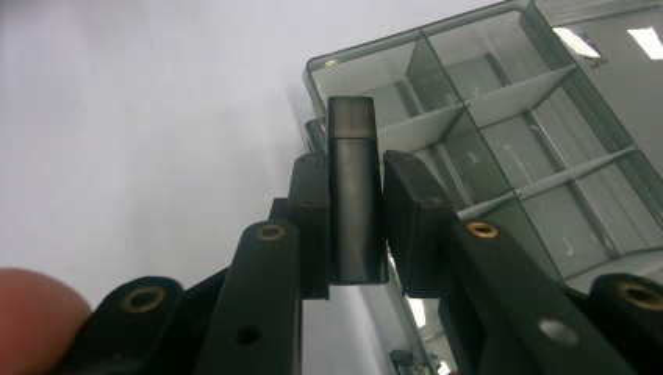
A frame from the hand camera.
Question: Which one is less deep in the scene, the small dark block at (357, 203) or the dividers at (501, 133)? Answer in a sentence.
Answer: Between the small dark block at (357, 203) and the dividers at (501, 133), the one closer to the camera is the small dark block.

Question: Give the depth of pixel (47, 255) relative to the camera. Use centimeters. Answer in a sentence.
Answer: In this image, the depth of pixel (47, 255) is roughly 17.8 centimeters.

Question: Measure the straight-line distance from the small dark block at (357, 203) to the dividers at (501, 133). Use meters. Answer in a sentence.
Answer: The segment joining the small dark block at (357, 203) and the dividers at (501, 133) has a length of 0.149 meters.

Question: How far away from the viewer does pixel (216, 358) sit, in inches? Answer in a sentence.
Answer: The camera sees pixel (216, 358) at a depth of 1.8 inches.

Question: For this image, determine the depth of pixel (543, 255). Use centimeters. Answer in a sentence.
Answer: From the lens, pixel (543, 255) is about 14.2 centimeters away.

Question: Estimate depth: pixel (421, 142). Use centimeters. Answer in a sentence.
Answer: Relative to the camera, pixel (421, 142) sits at a depth of 18.9 centimeters.

